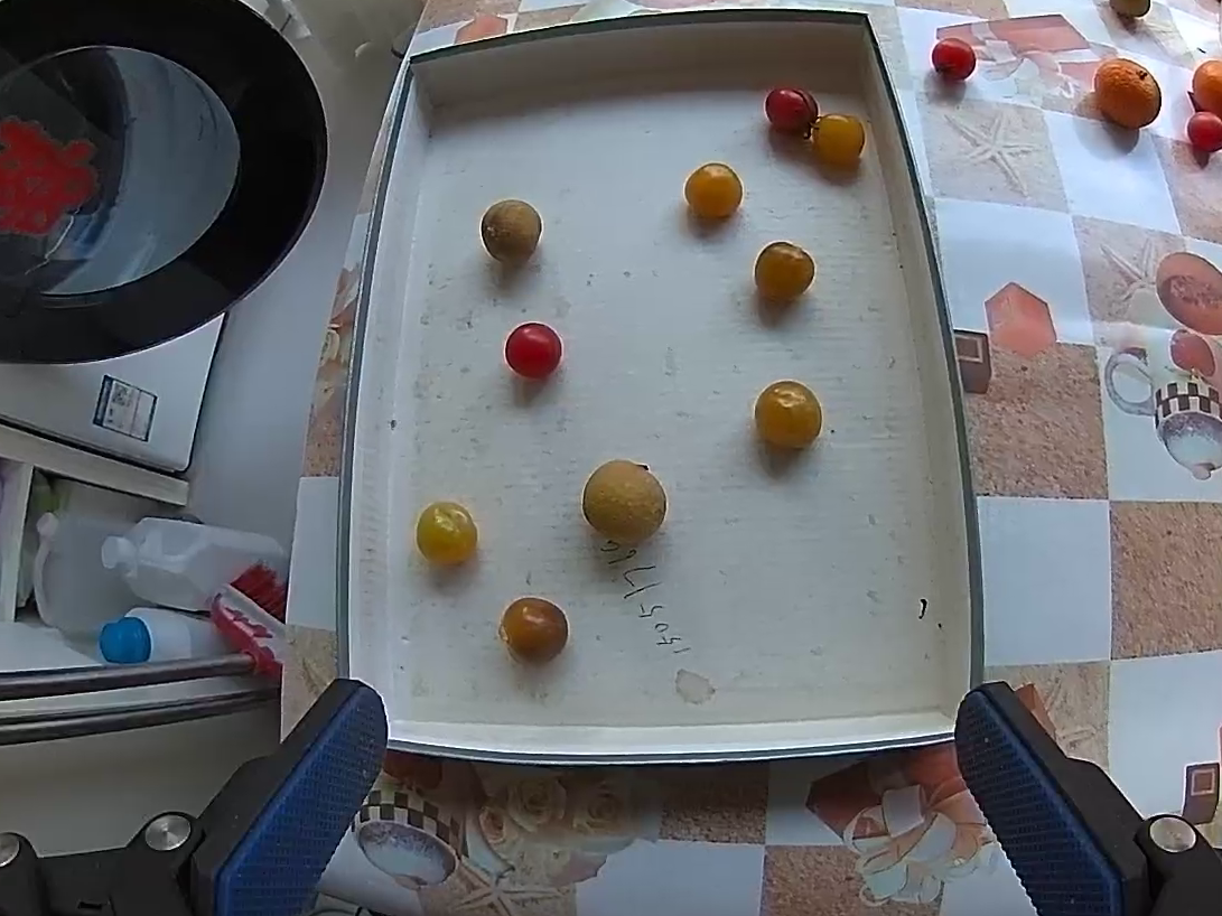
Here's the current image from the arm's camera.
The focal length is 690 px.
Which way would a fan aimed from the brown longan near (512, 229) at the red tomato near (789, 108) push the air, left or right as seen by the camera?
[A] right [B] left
A
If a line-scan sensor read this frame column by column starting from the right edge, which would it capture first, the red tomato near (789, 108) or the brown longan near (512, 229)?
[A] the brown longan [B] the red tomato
B
